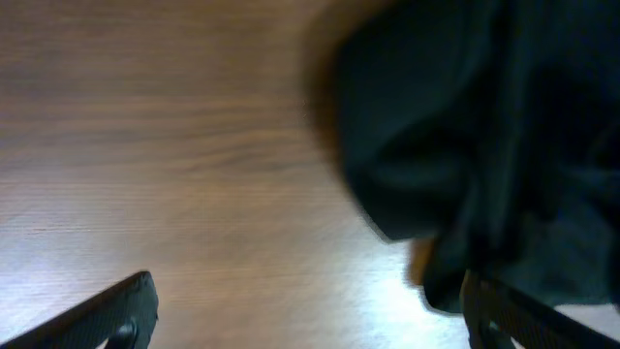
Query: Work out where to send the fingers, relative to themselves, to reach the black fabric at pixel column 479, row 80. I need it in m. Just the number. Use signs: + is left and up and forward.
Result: [-0.086, 0.045, 0.092]
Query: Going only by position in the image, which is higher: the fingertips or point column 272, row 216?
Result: point column 272, row 216
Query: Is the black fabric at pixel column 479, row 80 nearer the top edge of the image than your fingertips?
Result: yes
